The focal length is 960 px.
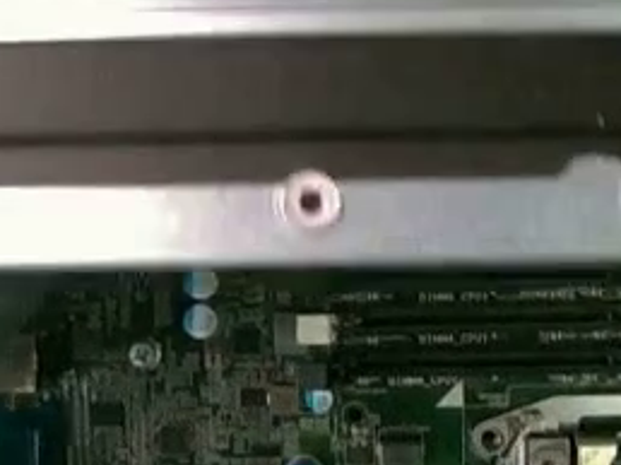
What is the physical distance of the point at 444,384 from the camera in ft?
0.741

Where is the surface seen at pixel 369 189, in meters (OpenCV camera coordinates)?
(0.005, -0.003, 0.076)

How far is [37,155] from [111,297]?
15.5 cm

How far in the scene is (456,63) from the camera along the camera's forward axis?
75 millimetres

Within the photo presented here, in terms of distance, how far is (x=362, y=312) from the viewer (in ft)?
0.724

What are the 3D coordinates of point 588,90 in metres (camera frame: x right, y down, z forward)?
(0.022, -0.011, 0.074)

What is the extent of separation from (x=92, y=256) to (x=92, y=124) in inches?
0.42

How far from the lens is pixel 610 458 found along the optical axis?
0.217m

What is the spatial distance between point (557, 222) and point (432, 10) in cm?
18.8

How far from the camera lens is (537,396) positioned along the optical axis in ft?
0.737

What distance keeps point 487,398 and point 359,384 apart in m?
0.030

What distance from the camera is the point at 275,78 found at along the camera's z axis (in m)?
0.075

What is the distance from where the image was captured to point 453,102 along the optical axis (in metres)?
0.075

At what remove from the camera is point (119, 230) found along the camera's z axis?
3.07 inches

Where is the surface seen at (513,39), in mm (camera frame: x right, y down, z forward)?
(16, -15, 74)

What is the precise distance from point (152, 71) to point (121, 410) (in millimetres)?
166

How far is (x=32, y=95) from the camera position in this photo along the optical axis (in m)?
0.077
